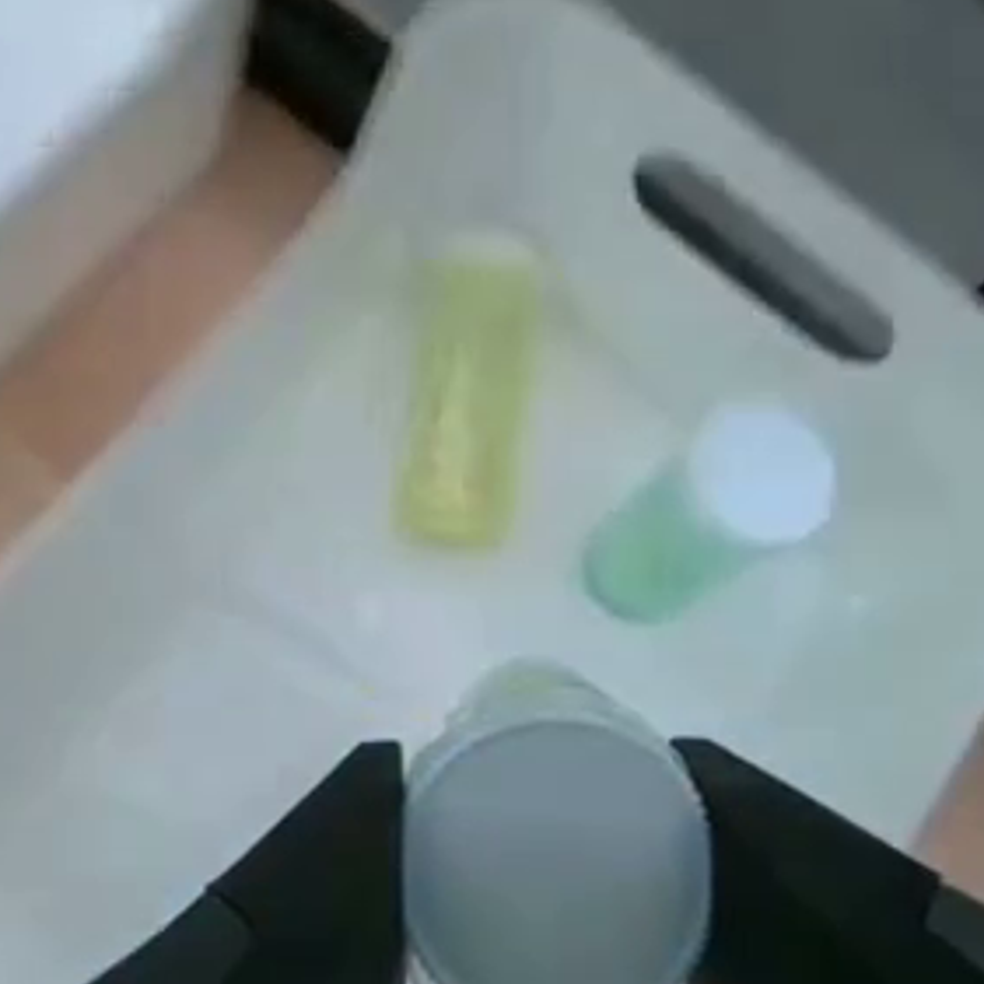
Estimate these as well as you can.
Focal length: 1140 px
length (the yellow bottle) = 6.5 cm
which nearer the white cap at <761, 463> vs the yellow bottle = The white cap
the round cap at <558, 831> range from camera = 8.9 cm
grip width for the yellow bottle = 2.4 cm
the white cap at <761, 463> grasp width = 2.6 cm
